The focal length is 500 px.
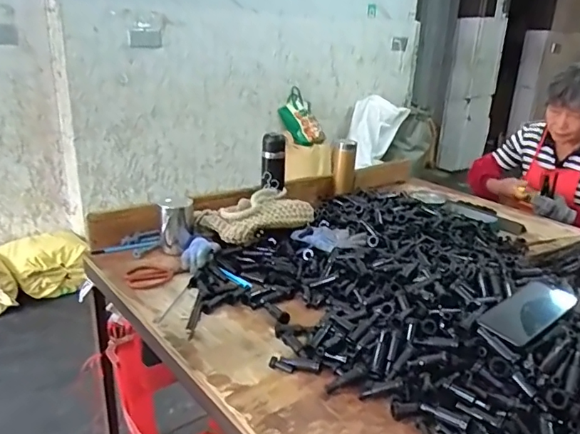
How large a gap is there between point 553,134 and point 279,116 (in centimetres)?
165.7

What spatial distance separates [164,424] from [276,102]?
187.2 cm

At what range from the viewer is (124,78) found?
2.41m

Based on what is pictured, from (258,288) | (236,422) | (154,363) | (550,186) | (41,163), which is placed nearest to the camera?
(236,422)

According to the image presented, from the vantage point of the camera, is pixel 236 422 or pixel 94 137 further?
pixel 94 137

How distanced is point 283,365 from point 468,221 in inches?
26.49

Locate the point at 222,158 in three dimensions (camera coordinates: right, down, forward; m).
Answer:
(-0.383, -0.335, 2.834)

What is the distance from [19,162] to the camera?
2604mm

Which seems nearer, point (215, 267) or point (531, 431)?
point (531, 431)

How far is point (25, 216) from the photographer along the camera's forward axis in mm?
2462

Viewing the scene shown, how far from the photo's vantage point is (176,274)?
3.343 ft

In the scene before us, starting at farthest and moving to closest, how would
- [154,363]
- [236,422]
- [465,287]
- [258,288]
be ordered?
[154,363] → [258,288] → [465,287] → [236,422]

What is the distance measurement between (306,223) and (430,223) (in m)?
0.28

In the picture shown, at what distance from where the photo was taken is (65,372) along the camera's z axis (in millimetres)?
1727

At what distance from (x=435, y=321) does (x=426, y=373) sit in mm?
97

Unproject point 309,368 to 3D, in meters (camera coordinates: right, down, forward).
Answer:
(0.030, 0.229, 0.750)

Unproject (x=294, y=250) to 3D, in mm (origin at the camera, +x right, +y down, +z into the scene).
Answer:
(10, 72, 1078)

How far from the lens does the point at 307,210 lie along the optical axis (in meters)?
1.15

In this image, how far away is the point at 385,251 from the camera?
1.02 meters

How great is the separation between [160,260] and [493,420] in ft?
2.38

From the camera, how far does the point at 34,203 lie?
98.85 inches

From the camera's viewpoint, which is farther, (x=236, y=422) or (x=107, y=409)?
(x=107, y=409)

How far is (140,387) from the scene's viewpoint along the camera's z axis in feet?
3.91
